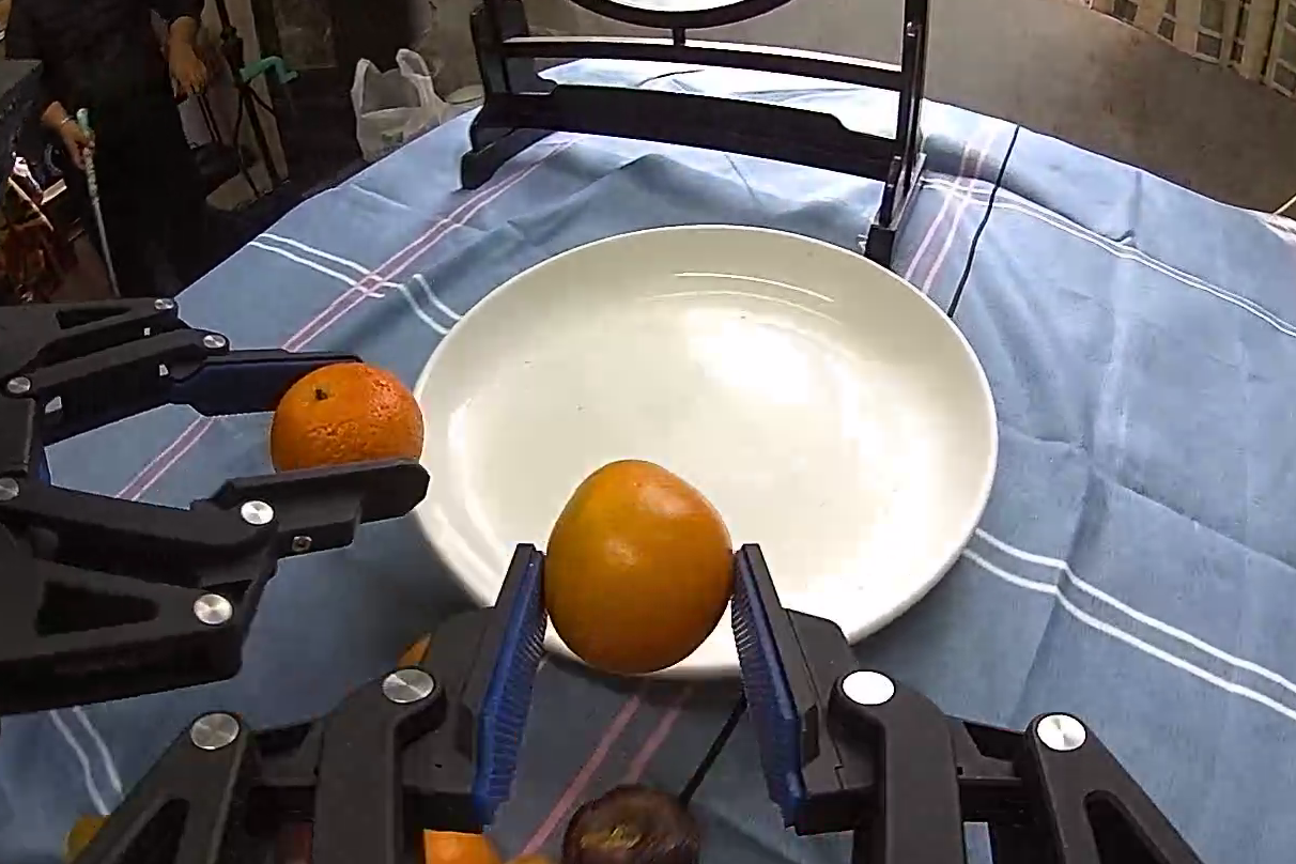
Ranked by vertical place in the image, with rank 1 nearest the top edge, which of the smooth orange fruit at (636, 561) or the mandarin at (343, 414) has the lower-numbered rank?
A. the smooth orange fruit B. the mandarin
B. the mandarin
If the mandarin at (343, 414) were nudged slightly to the right in the image, would the gap between it and the dark brown fruit at (630, 845) in the photo shrink?
A. yes B. no
A. yes
Which would a vertical shutter slit moving right-to-left across the frame expose first, the mandarin at (343, 414) or the dark brown fruit at (630, 845)?
A. the mandarin B. the dark brown fruit
B. the dark brown fruit
Which has less clearance from the photo's bottom edge, the mandarin at (343, 414) or the dark brown fruit at (630, 845)?
A. the dark brown fruit B. the mandarin
A. the dark brown fruit
Moving straight from the camera at a steady speed, which of the mandarin at (343, 414) or the smooth orange fruit at (636, 561) would be reached sooner?
A. the mandarin B. the smooth orange fruit
B. the smooth orange fruit
